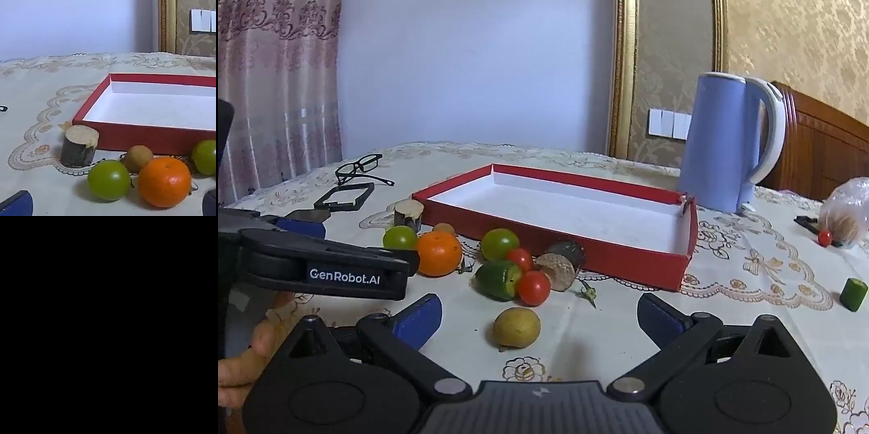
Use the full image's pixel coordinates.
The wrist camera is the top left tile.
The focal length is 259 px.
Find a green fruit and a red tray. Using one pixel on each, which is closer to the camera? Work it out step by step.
Green fruit: at (109, 180), depth ≈ 20.4 cm
Red tray: at (194, 110), depth ≈ 36.8 cm
Comparison: 20.4 < 36.8
Closer: green fruit
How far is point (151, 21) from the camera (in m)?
1.01
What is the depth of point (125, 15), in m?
0.99
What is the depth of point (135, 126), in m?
0.26
